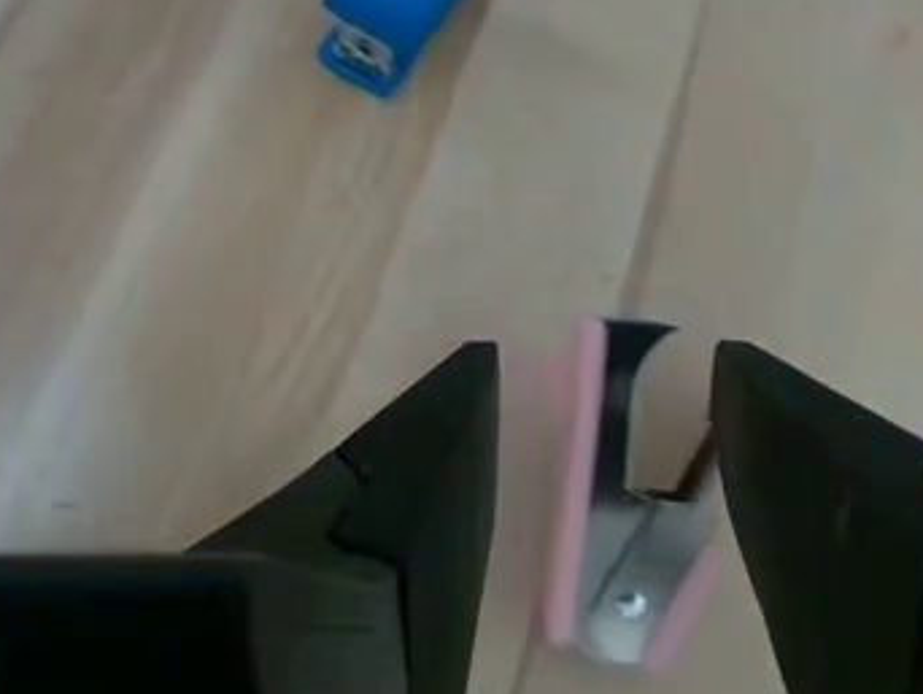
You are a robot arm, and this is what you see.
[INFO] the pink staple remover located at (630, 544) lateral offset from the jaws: Right by 0.2 inches.
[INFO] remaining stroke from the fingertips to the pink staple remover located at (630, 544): 0.8 inches.
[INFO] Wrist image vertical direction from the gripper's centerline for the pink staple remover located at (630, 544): Down.
